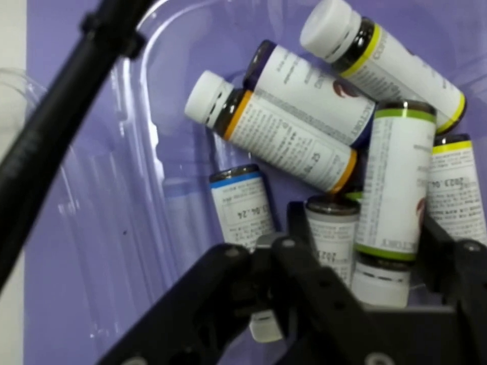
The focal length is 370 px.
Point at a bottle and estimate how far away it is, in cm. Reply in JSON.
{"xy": [344, 38], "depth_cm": 14.3}
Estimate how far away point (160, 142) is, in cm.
18.6
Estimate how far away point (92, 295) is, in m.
0.189
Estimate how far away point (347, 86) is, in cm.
15.7
